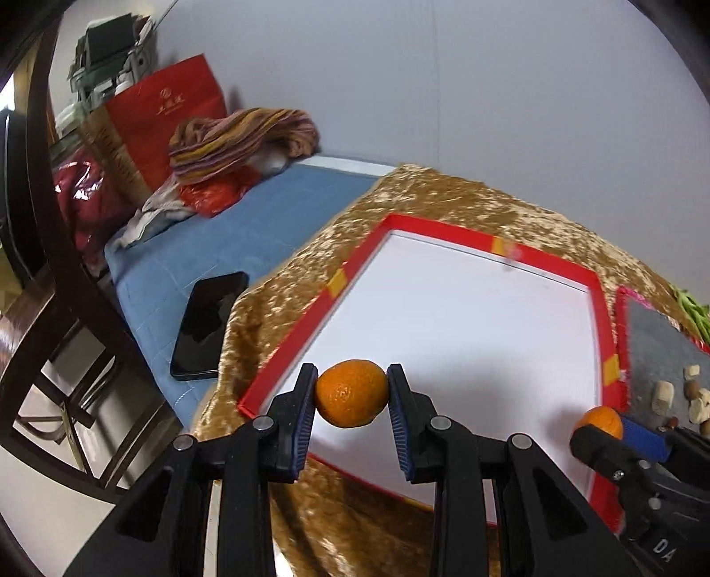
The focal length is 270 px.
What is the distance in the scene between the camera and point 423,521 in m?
0.122

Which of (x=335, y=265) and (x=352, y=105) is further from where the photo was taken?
(x=352, y=105)

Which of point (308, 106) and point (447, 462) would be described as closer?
point (447, 462)

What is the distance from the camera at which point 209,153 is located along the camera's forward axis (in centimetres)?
38.9

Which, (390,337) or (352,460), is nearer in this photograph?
(352,460)

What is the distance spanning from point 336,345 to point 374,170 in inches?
13.99

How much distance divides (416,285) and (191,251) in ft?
1.062

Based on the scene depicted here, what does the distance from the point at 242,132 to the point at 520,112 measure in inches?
18.45

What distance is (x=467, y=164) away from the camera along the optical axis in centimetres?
38.7

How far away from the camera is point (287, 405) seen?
0.089 m

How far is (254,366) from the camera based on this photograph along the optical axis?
0.207 meters

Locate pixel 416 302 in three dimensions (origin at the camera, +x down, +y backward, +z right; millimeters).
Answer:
(2, -245, 58)

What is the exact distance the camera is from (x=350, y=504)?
133 mm

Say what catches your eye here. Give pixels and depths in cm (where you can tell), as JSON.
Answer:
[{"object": "orange mandarin", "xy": [351, 393], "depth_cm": 9.9}, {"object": "dark chair", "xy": [53, 284]}, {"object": "gold cloth", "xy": [466, 200], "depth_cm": 35.2}, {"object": "red-rimmed white tray", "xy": [466, 320], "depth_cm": 22.6}, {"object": "black phone", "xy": [208, 326], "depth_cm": 24.7}]

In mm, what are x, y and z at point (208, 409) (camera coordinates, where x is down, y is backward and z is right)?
(74, -158, -98)

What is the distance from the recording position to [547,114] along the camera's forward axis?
0.244 m

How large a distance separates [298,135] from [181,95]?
0.316 m

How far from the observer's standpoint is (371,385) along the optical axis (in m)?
0.102
